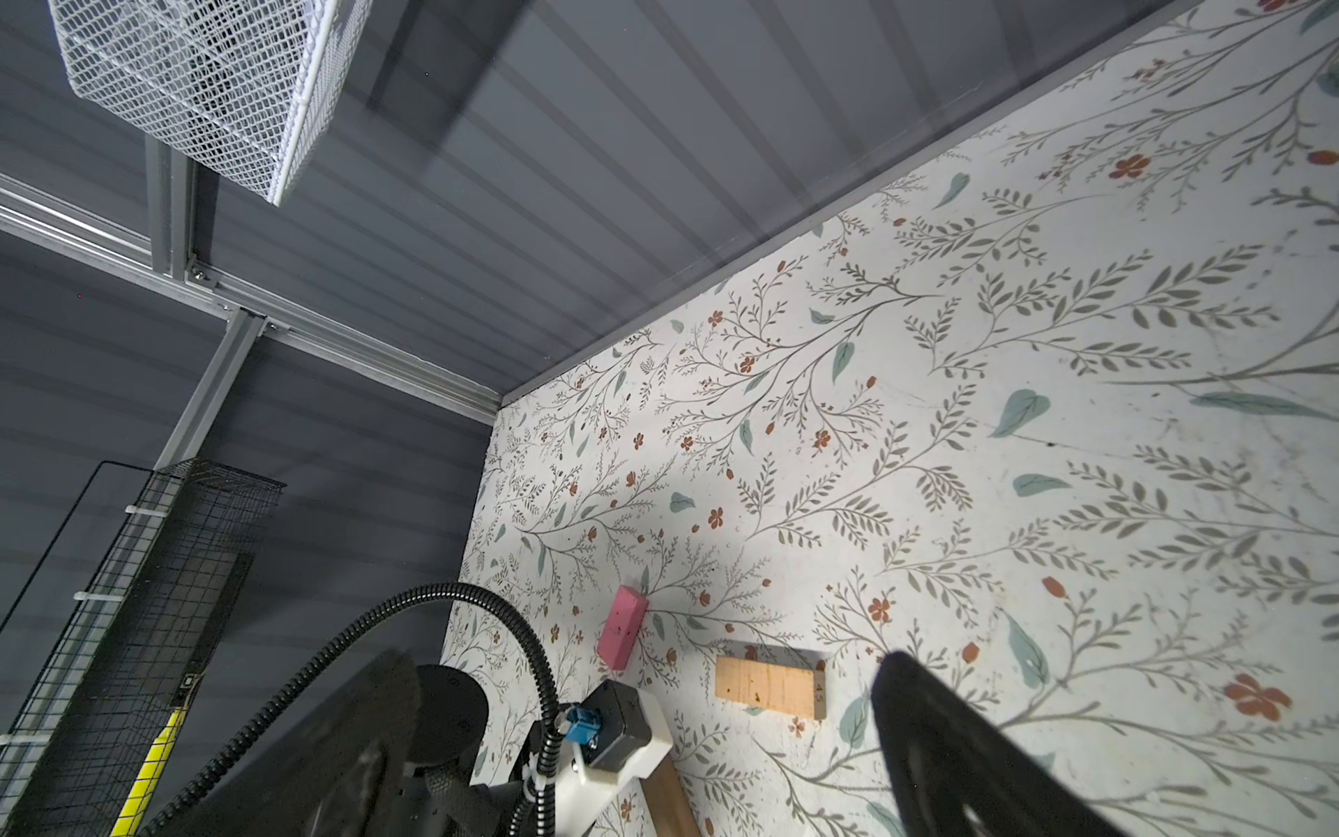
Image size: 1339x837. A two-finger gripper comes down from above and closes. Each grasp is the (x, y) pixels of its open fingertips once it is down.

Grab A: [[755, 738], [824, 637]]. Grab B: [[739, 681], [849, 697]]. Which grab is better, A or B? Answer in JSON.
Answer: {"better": "A", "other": "finger_hits_object"}

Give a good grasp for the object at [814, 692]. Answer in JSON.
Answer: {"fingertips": [[771, 727], [772, 644]]}

